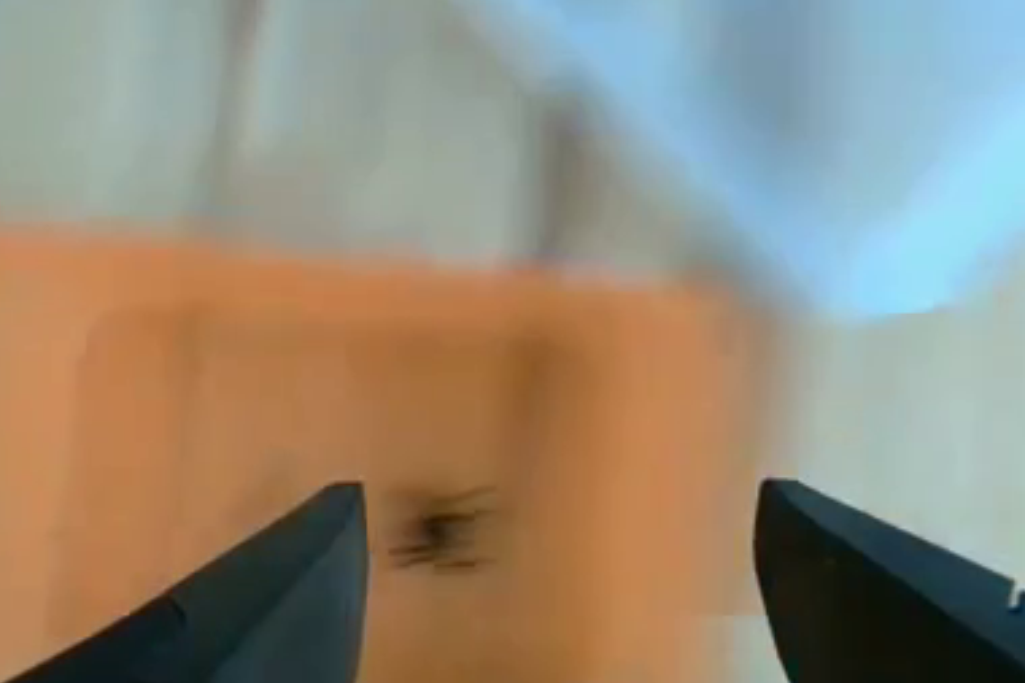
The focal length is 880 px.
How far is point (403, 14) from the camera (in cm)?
27.9
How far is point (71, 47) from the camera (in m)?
0.271
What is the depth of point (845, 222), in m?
0.283
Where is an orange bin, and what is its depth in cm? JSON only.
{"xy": [155, 381], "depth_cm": 26.6}
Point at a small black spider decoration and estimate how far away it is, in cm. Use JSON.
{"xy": [449, 516], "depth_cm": 26.9}
